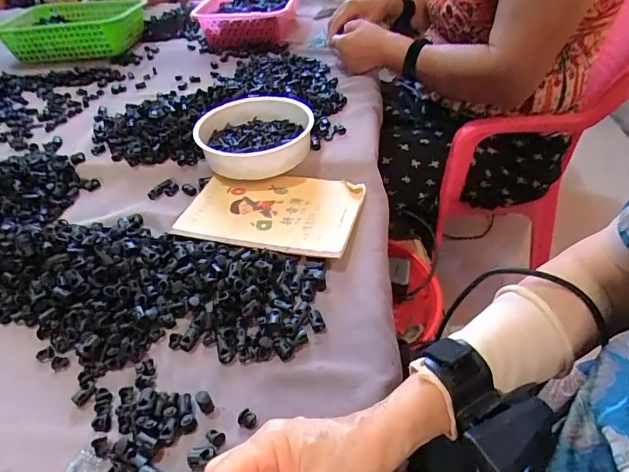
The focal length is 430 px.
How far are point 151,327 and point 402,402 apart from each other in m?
0.256

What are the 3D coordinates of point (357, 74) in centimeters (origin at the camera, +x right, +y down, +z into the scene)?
(8.3, -31.2, 83.4)

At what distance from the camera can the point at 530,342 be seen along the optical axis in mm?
312

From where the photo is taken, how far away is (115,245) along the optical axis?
475 mm

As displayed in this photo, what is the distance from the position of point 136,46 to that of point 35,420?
86.3 centimetres

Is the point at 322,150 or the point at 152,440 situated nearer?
the point at 152,440

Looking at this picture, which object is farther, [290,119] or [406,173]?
[406,173]

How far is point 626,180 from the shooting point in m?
1.575

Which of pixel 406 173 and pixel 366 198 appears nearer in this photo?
pixel 366 198

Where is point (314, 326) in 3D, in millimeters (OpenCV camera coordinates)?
(0, 85, 406)

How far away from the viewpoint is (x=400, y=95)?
0.960 m

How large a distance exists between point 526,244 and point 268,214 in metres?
1.257

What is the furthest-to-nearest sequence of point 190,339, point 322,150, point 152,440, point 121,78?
point 121,78 → point 322,150 → point 190,339 → point 152,440

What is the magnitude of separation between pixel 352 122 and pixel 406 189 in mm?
200

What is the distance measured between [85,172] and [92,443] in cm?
41.7

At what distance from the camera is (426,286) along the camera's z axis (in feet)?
2.272

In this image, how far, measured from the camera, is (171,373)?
38.6 centimetres

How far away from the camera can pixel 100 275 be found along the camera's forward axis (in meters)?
0.444

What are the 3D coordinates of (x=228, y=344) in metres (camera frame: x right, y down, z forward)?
(-0.079, 0.099, 0.394)

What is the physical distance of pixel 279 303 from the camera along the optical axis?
0.426 metres

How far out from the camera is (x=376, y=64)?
845mm

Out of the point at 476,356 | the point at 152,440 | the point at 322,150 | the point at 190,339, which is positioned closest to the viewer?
the point at 476,356

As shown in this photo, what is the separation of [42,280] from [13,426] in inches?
5.43
